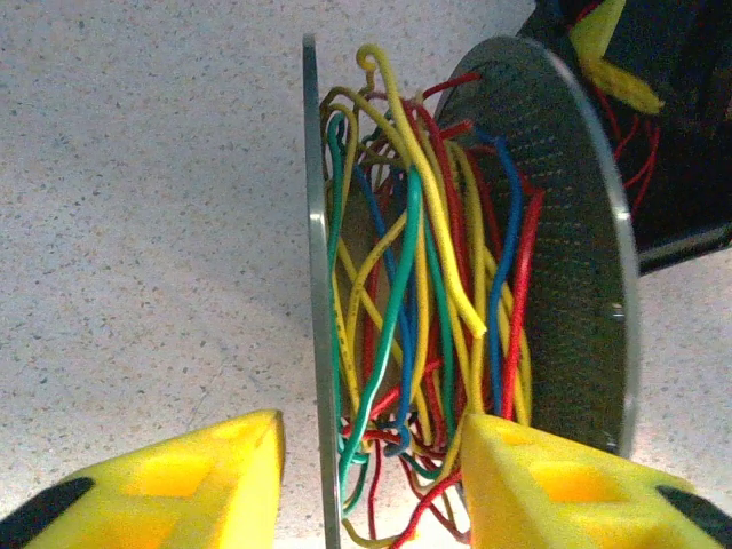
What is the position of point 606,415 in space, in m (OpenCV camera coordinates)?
(0.053, 0.031, 0.097)

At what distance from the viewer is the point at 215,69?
0.29 meters

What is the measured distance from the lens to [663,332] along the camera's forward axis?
0.31 meters

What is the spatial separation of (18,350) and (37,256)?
0.183 ft

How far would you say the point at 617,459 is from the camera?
7.1 cm

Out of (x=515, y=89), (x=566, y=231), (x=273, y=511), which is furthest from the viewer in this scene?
(x=515, y=89)

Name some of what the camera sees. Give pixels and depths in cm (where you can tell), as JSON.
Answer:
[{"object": "box", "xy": [686, 137]}, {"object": "black spool", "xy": [567, 229], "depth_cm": 11.1}, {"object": "cables", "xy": [424, 286]}, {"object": "thin flange", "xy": [311, 206]}]

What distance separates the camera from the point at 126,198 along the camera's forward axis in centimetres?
27.4

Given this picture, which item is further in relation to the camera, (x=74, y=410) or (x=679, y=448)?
(x=679, y=448)

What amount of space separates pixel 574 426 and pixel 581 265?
0.131ft

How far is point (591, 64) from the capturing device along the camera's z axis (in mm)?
226

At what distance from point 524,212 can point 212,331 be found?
20.9 cm

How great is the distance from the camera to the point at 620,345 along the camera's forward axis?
0.09 m

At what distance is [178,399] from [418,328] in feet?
0.65

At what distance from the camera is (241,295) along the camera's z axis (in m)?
0.28

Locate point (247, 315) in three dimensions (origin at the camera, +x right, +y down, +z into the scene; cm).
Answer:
(-7.3, 2.6, 27.6)

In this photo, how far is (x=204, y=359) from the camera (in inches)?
10.65

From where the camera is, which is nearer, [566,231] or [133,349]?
[566,231]
